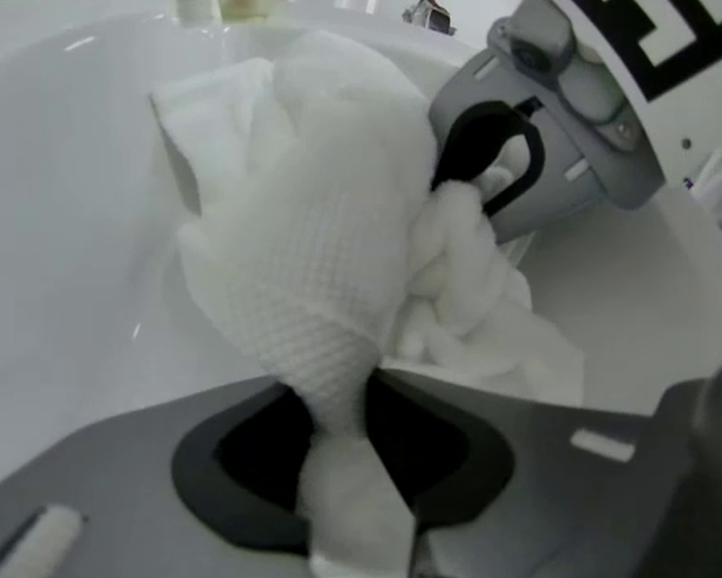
What distance is the point at column 458, row 324 from the camera at?
Options: 12 cm | 8 cm | 6 cm | 17 cm
12 cm
Depth reading at the point at column 463, row 318?
Options: 12 cm | 6 cm
12 cm
What's the depth of the point at column 463, row 331 in this frame?
Options: 42 cm | 12 cm | 79 cm | 23 cm
12 cm
What's the distance from my viewpoint to the point at column 442, row 258?
Options: 46 cm | 23 cm | 12 cm
12 cm
Depth reading at the point at column 454, row 255?
Options: 7 cm | 19 cm | 12 cm | 31 cm
12 cm
Distance, the point at column 458, row 324 to the point at column 452, row 250? Round it.
4 cm
